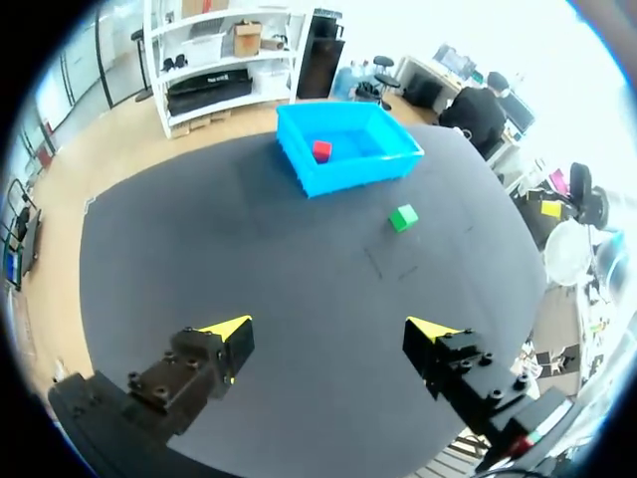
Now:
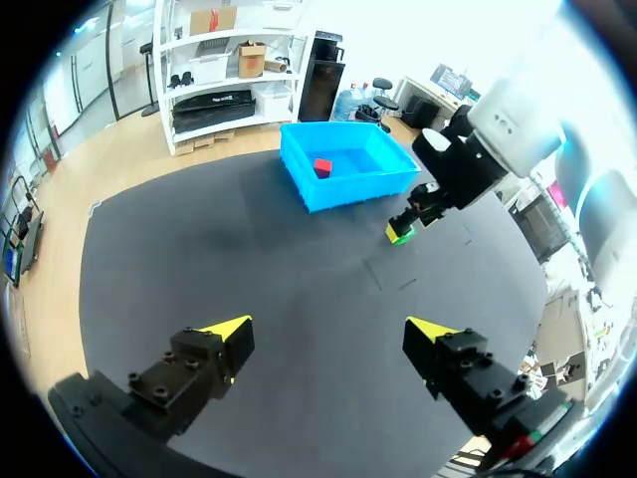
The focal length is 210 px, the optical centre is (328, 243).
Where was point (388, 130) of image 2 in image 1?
[389, 108]
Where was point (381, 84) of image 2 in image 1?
[382, 61]
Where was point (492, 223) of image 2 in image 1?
[493, 208]
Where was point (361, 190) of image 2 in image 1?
[362, 175]
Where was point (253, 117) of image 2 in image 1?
[250, 95]
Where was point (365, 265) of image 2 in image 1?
[366, 254]
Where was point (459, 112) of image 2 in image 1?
[462, 93]
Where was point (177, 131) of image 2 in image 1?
[172, 114]
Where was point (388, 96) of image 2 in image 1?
[389, 73]
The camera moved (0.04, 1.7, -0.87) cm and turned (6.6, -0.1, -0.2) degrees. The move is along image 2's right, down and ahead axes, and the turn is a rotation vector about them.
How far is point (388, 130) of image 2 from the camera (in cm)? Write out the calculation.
Match in image 1: (389, 108)
Lens distortion: too large to triangulate
Estimated depth ~ 209.6 cm
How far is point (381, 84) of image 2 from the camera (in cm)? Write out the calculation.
Match in image 1: (382, 61)
Lens distortion: too large to triangulate
Estimated depth ~ 173.7 cm
